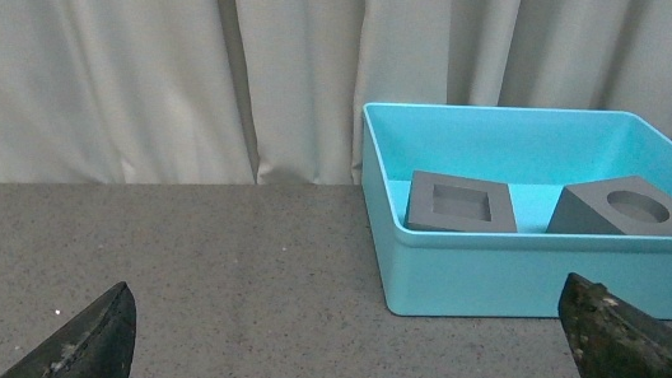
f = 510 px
| the square-recessed cube near [444, 203] forward distance from tips along the gripper's axis | 33.1 cm |
| the square-recessed cube near [444, 203] side relative to gripper (left/right) | Right |
